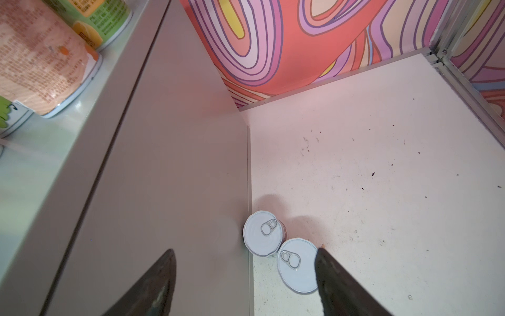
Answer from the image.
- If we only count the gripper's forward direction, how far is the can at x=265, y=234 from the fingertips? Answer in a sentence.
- Looking down the gripper's axis, the fingertips are behind the can at x=265, y=234 by 168 millimetres.
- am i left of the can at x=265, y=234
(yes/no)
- yes
